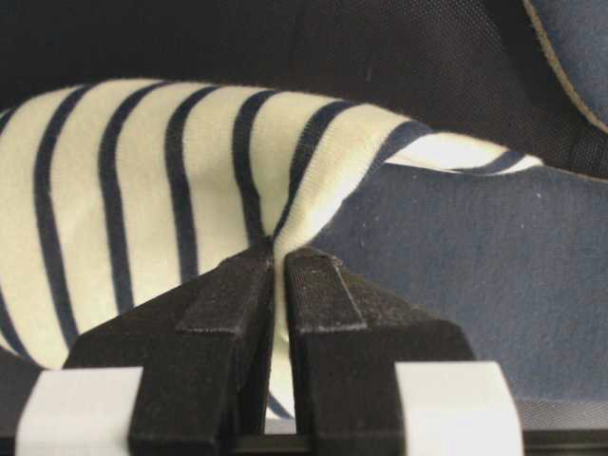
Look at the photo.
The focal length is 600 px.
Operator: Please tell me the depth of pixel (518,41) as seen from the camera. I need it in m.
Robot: The depth is 0.192 m.
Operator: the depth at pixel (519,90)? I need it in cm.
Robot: Estimated at 19.5 cm.
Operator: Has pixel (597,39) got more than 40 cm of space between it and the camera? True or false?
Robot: False.
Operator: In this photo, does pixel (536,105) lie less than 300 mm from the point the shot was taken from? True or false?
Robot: True.
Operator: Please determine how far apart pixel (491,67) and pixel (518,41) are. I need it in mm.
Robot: About 11 mm.
